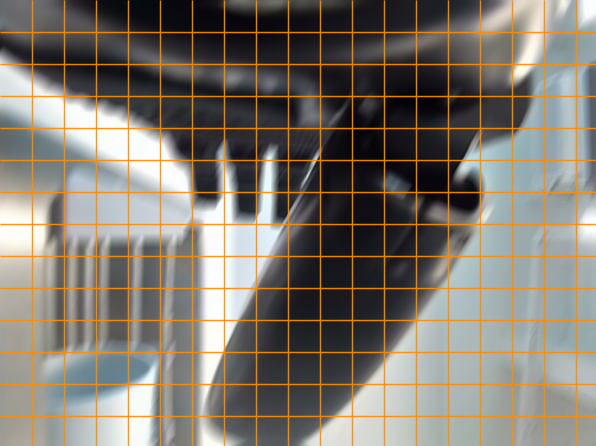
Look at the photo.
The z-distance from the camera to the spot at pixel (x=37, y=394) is 15 centimeters.
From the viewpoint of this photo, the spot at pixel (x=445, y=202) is 6 centimeters away.
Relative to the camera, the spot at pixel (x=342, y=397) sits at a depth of 7 centimeters.
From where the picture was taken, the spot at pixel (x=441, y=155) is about 6 centimeters away.
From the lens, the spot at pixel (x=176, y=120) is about 7 centimeters away.
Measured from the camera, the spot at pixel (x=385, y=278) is 6 centimeters away.
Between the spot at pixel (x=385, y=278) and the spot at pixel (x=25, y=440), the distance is 18 centimeters.
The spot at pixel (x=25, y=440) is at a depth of 14 centimeters.
